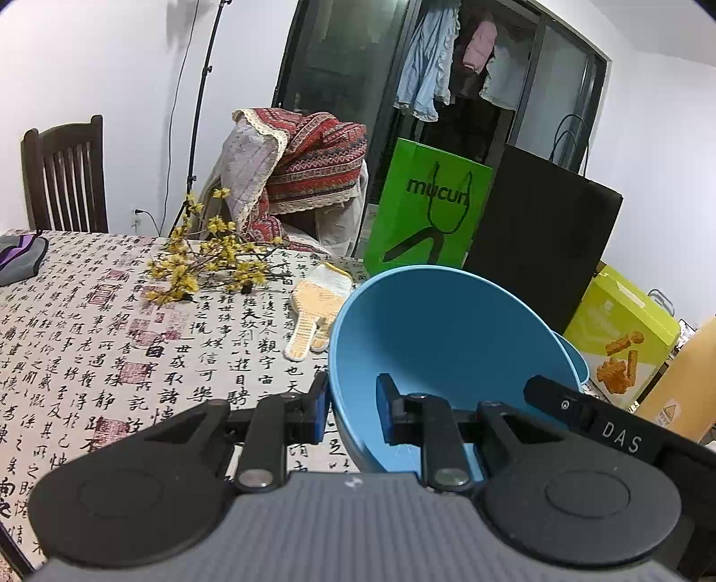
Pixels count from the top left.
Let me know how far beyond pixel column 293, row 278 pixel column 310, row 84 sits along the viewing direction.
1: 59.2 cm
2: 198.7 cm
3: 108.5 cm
3
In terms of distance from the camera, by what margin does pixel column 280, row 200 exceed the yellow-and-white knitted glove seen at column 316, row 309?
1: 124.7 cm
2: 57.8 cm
2
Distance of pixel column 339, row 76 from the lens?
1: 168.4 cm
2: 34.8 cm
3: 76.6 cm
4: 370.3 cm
1
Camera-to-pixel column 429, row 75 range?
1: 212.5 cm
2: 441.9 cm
1
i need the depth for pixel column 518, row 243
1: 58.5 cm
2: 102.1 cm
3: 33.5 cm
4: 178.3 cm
1
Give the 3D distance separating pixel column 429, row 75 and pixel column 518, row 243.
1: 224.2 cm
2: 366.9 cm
1
